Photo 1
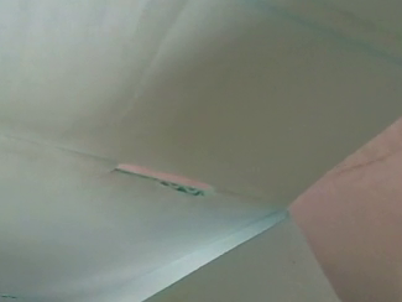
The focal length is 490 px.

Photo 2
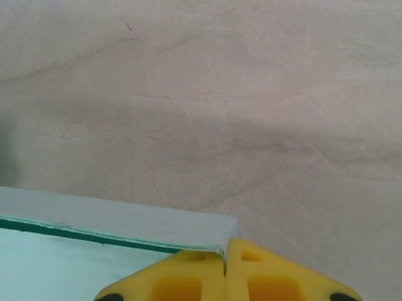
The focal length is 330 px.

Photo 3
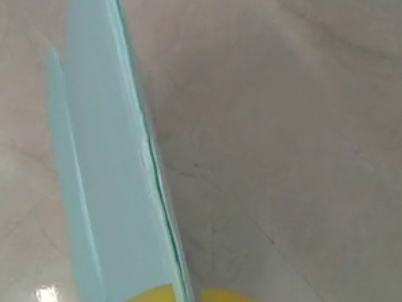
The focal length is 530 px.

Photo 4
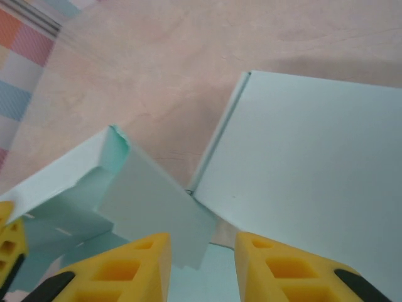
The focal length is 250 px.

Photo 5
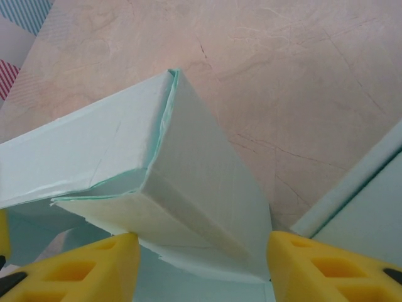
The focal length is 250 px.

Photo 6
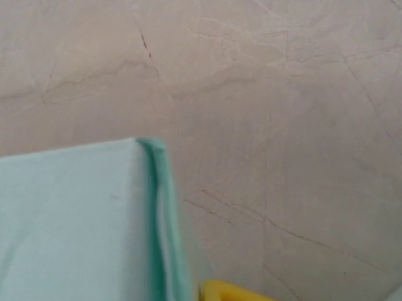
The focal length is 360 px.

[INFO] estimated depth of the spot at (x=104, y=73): 20.0 centimetres
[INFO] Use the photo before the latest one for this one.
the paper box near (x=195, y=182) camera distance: 8.0 centimetres
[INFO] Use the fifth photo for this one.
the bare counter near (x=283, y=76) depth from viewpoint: 16.4 centimetres
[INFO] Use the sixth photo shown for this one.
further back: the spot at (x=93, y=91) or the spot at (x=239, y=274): The spot at (x=93, y=91)
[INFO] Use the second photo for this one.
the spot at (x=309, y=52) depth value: 25.3 centimetres
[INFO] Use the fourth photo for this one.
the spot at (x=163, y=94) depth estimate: 30.5 centimetres
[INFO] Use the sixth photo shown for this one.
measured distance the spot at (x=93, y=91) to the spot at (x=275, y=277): 13.4 centimetres
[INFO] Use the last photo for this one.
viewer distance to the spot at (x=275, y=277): 13.4 centimetres
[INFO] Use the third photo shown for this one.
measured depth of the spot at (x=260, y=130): 37.8 centimetres
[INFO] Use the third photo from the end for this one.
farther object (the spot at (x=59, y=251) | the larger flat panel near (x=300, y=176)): The spot at (x=59, y=251)
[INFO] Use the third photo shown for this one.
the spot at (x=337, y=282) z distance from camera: 32.7 centimetres
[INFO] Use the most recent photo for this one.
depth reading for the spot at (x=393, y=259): 12.5 centimetres
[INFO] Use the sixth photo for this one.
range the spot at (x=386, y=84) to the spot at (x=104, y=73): 13.9 centimetres
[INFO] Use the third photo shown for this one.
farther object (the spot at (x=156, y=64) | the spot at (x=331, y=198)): The spot at (x=156, y=64)
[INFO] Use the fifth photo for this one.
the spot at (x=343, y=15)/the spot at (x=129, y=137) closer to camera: The spot at (x=129, y=137)
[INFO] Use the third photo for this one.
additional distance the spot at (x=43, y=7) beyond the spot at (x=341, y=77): 10.3 centimetres
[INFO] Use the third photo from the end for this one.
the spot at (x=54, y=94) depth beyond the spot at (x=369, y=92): 42.5 centimetres
